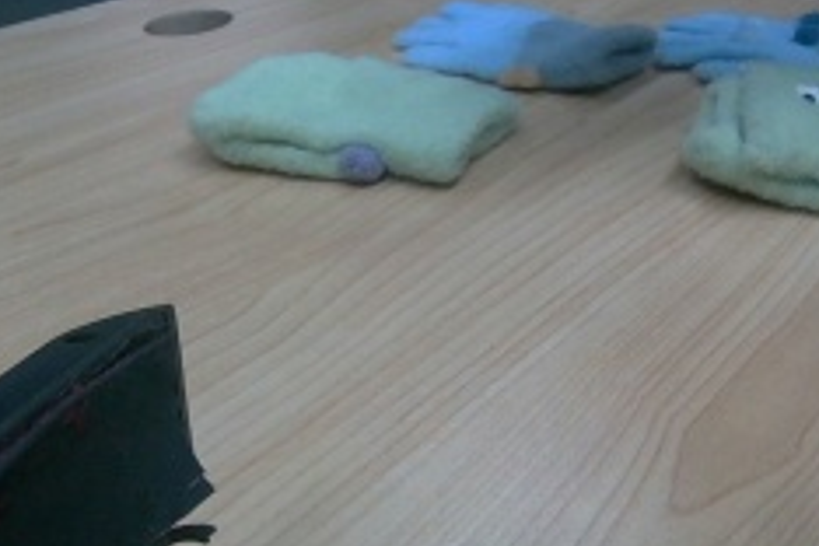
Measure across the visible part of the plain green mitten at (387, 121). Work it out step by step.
Actual size ≈ 11.6 cm
Edge pixels: (194, 105), (508, 131)
Size in pixels = √((508 - 194)² + (131 - 105)²) = 315 px
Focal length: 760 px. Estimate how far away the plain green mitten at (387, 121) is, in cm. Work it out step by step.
Distance from the camera = focal length · actual size / size in pixels = 760 · 11.6 / 315 = 28.0 cm
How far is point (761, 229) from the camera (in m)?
0.24
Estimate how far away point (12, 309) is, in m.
0.22
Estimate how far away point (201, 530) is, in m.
0.15
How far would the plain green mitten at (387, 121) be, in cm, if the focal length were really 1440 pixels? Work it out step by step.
Distance from the camera = focal length · actual size / size in pixels = 1440 · 11.6 / 315 = 53.0 cm
